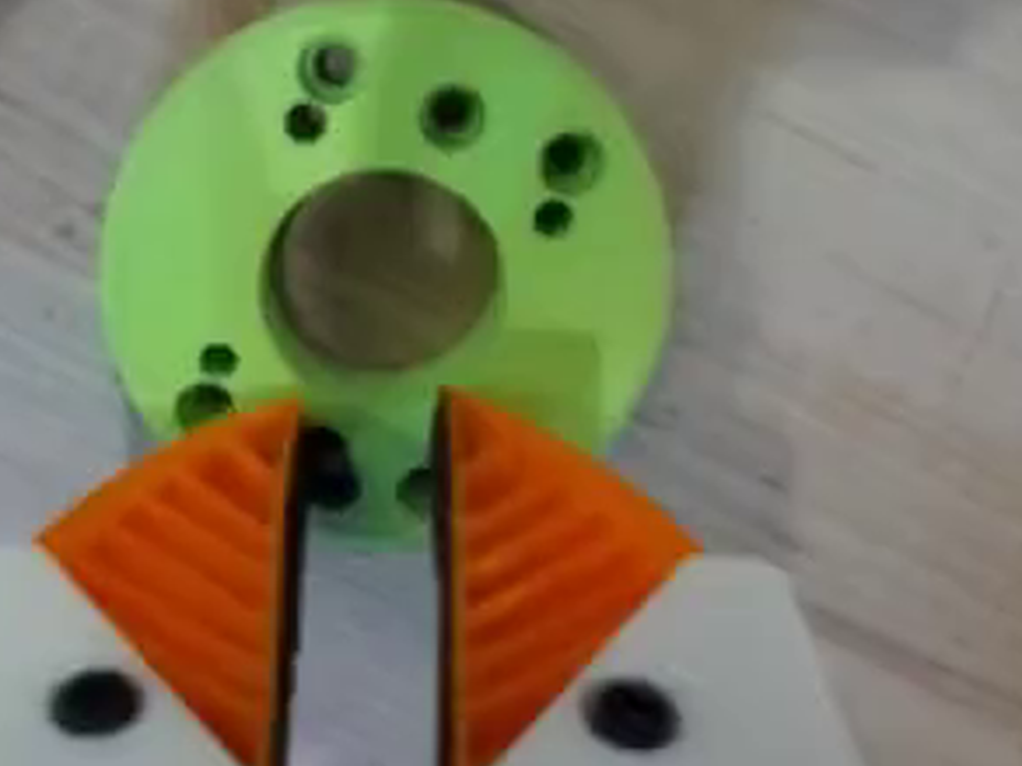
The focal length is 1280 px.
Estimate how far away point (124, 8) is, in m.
0.21
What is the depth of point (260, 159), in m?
0.19
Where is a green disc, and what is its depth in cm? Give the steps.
Position in the image: (400, 85)
Edges: (140, 127), (643, 388)
Apparent size = √((643 - 140)² + (388 - 127)²) = 567 px
Physical size ≈ 8.9 cm
Depth = focal length × physical size / apparent size = 1280 × 8.9 / 567 = 20.1 cm
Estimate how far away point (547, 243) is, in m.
0.20
